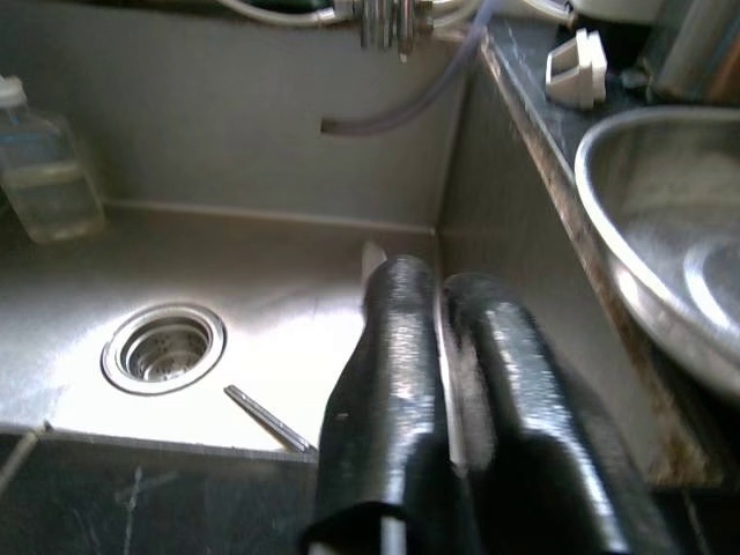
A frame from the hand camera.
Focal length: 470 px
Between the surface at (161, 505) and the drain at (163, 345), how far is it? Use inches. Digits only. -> 14.8
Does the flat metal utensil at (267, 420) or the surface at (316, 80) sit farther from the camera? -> surface at (316, 80)
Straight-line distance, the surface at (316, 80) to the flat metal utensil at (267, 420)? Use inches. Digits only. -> 12.8
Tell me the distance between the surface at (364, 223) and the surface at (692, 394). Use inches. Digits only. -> 18.3
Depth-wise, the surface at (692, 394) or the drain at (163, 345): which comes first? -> surface at (692, 394)
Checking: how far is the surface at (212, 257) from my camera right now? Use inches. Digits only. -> 20.6
